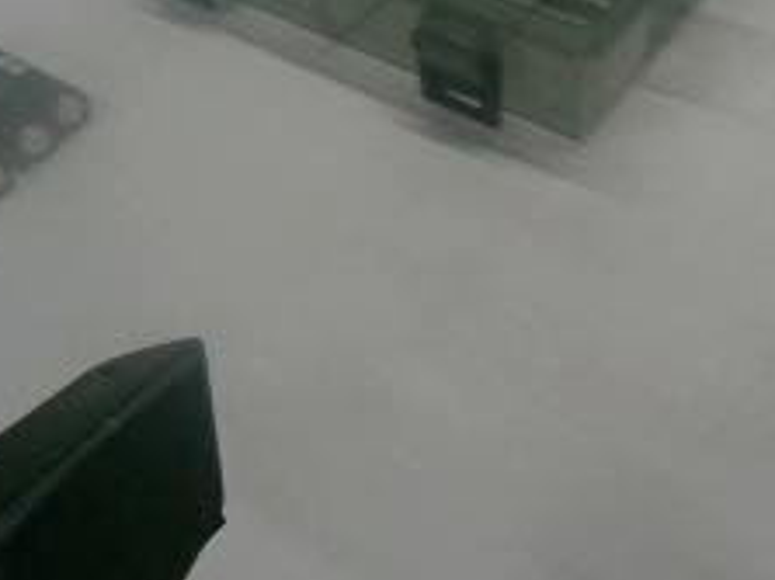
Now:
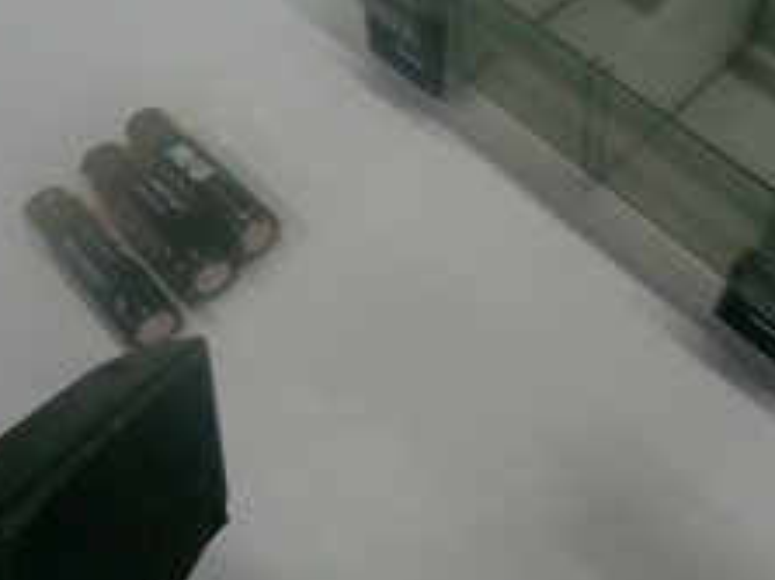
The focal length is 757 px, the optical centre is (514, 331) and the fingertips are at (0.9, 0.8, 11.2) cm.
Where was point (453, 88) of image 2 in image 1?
[224, 5]
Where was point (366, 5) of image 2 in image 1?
out of view
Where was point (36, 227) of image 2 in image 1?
out of view
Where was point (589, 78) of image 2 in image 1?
out of view
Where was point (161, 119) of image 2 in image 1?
out of view
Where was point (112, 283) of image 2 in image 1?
out of view
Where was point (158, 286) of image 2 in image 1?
out of view
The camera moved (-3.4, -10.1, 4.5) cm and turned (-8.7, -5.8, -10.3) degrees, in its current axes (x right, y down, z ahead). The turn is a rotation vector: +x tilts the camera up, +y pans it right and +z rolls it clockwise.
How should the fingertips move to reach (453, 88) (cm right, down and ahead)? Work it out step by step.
In image 1: (224, 5)
Lens distortion: small
Without the rotation = (224, 5) rotated by (8.7, 5.8, 10.3) degrees = (364, -173)
Parallax in y = -173 - 88 = -261 px
Pixels from centre = -173 - 331 = -504 px
Depth = (focal length × move down - pixels from centre × move ahead) / parallax = (757 × (-10.1) - (-504) × 4.5) / (-261) = (-7645.7 - (-2268)) / (-261) = -5377.7 / (-261) = 20.6 cm
Right of the camera = (x - centre x) × depth / focal length = (453 - 514) × 20.6 / 757 = -1.7 cm
Down from the camera = (y - centre y) × depth / focal length = (88 - 331) × 20.6 / 757 = -6.6 cm
From the fingertips = (right, down, depth) - fingertips = (-1.7, -6.6, 20.6) - (0.9, 0.8, 11.2) = (-2.6, -7.4, 9.4) cm
If I closed now, would that point be between the fingertips? no
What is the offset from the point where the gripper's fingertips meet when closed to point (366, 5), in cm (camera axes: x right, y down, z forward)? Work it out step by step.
In image 1: out of view, so can't triangulate
Depth ≈ 18.9 cm
Right of the camera = (x - centre x) × depth / focal length = (366 - 514) × 18.9 / 757 = -3.7 cm
Down from the camera = (y - centre y) × depth / focal length = (5 - 331) × 18.9 / 757 = -8.1 cm
From the fingertips = (right, down, depth) - fingertips = (-3.7, -8.1, 18.9) - (0.9, 0.8, 11.2) = (-4.6, -8.9, 7.7) cm
If I closed now, would that point be between the fingertips? no
